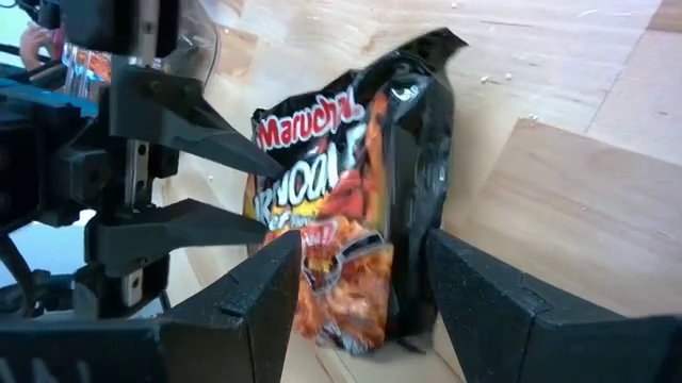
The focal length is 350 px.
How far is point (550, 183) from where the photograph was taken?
0.106 m

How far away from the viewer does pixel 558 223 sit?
10.3cm

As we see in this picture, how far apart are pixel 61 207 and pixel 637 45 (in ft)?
0.719

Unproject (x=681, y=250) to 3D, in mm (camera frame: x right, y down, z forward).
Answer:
(82, 14, 83)

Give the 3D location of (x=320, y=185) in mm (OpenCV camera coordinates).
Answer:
(-8, -2, 140)

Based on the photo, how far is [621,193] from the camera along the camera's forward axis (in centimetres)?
9.2

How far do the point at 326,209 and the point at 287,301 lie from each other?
0.170 feet

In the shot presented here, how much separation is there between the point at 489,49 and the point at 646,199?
2.75 inches

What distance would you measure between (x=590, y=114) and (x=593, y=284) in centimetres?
4.9

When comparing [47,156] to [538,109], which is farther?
[47,156]

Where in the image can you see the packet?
(362,138)

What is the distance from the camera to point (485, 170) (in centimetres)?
12.2

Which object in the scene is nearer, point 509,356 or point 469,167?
point 509,356

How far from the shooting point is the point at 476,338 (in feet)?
0.260

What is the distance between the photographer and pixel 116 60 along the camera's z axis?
16.0 centimetres

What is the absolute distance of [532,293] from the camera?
0.068 metres

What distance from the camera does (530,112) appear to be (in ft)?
0.370

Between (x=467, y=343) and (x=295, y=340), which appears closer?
(x=467, y=343)
